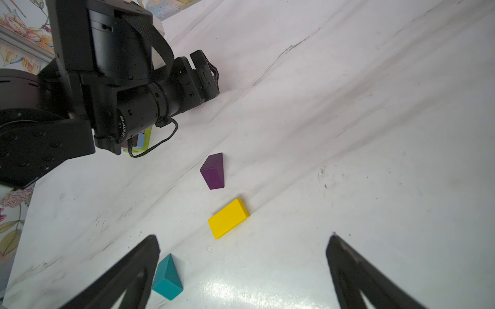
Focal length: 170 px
<question>600 millimetres forward along the gripper axis — would that still leave it short of the tower seen at (142, 140)?</question>
<answer>No.</answer>
<question>Left or right of the claw is the tower seen at (142, 140)? Tell me briefly.</question>
<answer>Relative to the gripper, the tower seen at (142, 140) is on the left.</answer>
